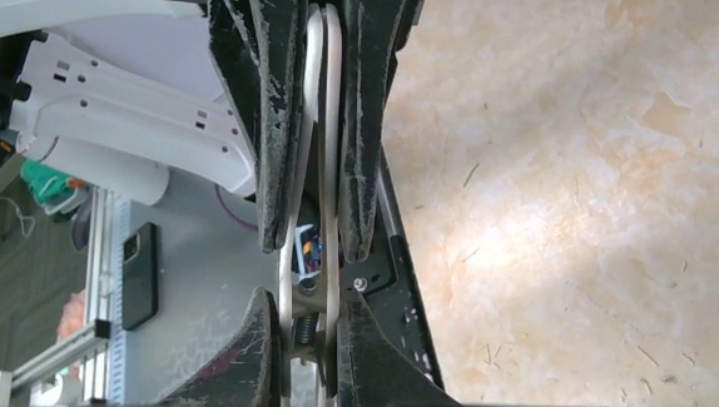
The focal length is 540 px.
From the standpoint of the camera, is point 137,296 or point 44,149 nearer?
point 44,149

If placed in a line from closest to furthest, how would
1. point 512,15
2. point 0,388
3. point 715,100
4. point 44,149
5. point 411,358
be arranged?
point 715,100 < point 411,358 < point 512,15 < point 44,149 < point 0,388

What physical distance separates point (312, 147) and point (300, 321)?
3.8 centimetres

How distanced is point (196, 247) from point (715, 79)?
0.611 meters

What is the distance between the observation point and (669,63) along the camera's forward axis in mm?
446

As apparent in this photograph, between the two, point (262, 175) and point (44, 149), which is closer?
point (262, 175)

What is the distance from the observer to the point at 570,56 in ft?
1.649

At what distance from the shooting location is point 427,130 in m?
0.574

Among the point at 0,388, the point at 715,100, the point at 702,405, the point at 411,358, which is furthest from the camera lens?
the point at 0,388

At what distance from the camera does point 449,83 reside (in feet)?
1.899

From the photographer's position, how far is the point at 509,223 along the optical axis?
482mm

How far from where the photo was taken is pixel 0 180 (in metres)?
3.071

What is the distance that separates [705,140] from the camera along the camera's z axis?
1.345ft

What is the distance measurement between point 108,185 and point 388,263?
47.7 centimetres

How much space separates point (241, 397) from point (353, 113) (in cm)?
6.3

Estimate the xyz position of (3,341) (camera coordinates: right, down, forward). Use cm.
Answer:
(-202.2, 78.0, 292.7)

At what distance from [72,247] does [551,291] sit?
9.314ft

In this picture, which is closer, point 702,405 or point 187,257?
point 702,405

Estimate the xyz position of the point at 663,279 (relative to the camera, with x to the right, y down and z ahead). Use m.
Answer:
(0.217, 0.055, 0.394)

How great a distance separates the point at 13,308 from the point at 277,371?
354.1 cm

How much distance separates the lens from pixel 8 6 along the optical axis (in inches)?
11.27

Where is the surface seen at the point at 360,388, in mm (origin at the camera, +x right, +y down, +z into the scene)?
(0, 28, 80)

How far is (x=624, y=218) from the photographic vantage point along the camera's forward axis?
0.425m
